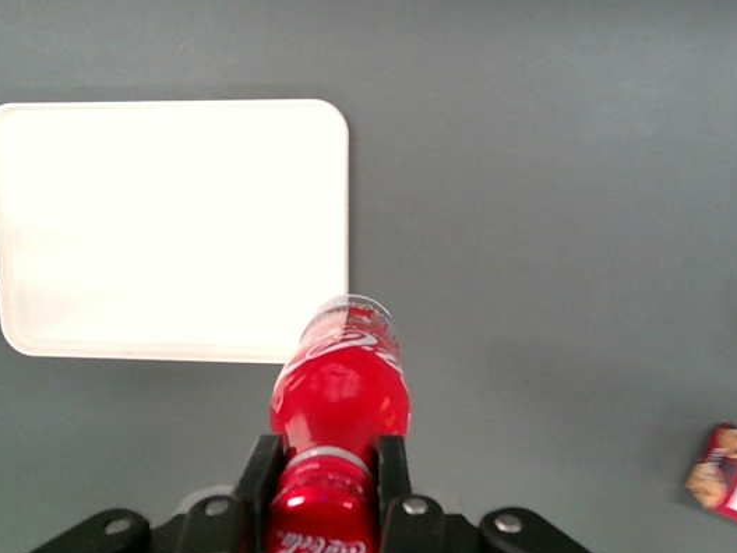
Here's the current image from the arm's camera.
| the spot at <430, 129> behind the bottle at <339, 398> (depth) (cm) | 35.6 |
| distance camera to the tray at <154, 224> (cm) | 55.2 |
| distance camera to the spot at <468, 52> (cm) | 51.9 |
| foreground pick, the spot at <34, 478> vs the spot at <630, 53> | spot at <630, 53> |
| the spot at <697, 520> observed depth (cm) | 57.6 |
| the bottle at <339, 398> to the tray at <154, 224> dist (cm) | 44.4 |
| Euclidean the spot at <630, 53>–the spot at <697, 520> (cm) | 48.8 |
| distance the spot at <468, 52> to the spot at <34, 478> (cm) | 66.0 |
